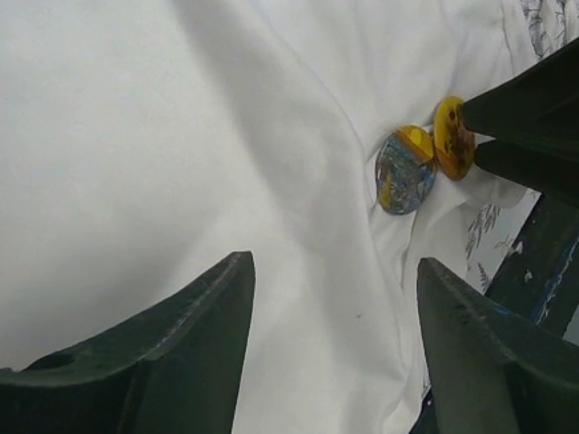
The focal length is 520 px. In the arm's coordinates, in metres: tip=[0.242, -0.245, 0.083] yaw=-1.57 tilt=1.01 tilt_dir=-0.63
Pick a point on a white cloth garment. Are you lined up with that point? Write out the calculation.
White cloth garment: pixel (172, 68)
Where the gripper would land if lowered straight down: (219, 234)
Error right in the picture: about -0.018 m
Error up in the picture: about 0.059 m
Picture right, in the arm's axes = (cos(yaw), sin(yaw)) = (cos(-1.57), sin(-1.57)) = (0.001, -1.000)
Picture up, in the arm's axes = (-sin(yaw), cos(yaw)) = (1.000, 0.001)
Move = error right * picture right + error up * picture up = -0.018 * (0.001, -1.000) + 0.059 * (1.000, 0.001) = (0.059, 0.018) m
Target = tip + move = (0.242, -0.245) + (0.059, 0.018) = (0.301, -0.227) m
Distance to move = sqrt(0.059^2 + 0.018^2) = 0.062 m
Lined up (within 0.02 m)? 0.062 >= 0.02, so no
